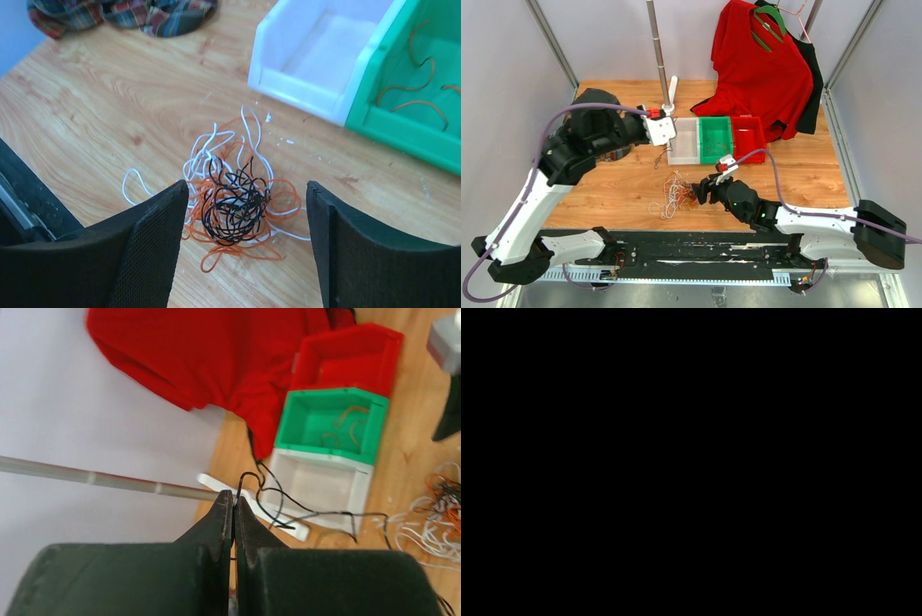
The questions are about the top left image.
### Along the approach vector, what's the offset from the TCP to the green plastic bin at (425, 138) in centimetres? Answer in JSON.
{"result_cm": 8.1}

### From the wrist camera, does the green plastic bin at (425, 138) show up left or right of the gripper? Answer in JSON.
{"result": "right"}

